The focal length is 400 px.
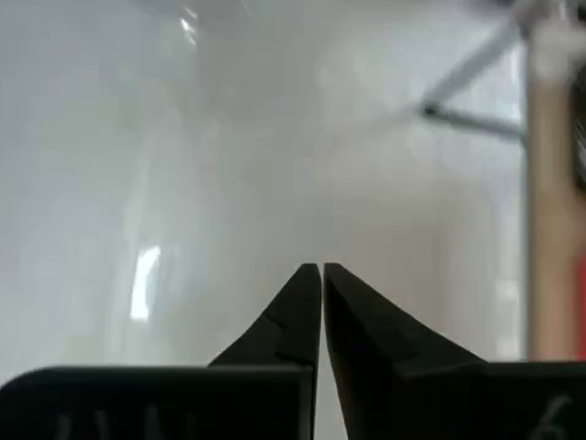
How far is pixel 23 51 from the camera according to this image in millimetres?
332

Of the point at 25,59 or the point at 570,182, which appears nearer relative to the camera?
the point at 570,182

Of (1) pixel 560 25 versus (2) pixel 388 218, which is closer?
(1) pixel 560 25

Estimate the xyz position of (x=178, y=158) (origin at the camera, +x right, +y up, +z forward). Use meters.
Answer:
(-0.099, 0.053, 0.343)

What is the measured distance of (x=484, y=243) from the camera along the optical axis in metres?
0.388

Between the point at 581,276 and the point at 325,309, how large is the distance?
20.4 centimetres

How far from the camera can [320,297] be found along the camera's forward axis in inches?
3.40

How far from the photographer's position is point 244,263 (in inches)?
13.32

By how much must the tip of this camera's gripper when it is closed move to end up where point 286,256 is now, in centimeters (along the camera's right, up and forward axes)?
(-1.6, -1.3, 23.8)

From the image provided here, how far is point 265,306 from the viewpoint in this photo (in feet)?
1.101

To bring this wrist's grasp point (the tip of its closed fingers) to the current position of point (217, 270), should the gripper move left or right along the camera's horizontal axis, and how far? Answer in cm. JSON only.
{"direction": "left", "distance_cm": 7.3}

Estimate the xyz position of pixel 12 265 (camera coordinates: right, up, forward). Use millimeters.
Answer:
(-215, -35, 302)

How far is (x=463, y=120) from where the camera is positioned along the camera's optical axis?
0.410 meters

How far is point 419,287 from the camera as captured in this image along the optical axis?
366 millimetres

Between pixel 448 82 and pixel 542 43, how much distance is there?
0.524 feet

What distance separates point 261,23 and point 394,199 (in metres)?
0.212

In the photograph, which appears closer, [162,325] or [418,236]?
[162,325]

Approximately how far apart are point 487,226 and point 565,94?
6.60 inches

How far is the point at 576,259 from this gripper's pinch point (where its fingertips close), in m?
0.196

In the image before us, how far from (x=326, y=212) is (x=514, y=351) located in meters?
0.222

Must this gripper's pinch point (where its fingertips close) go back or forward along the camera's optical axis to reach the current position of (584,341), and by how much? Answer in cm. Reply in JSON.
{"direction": "forward", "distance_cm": 10.7}

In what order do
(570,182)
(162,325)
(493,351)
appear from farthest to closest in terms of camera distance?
1. (493,351)
2. (162,325)
3. (570,182)

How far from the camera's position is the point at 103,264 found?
315mm

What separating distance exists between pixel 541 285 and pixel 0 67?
430mm

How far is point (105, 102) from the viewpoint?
339 mm

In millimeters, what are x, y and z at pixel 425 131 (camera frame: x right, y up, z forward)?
(132, 88, 398)

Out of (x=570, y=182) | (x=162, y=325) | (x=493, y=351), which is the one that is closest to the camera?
(x=570, y=182)
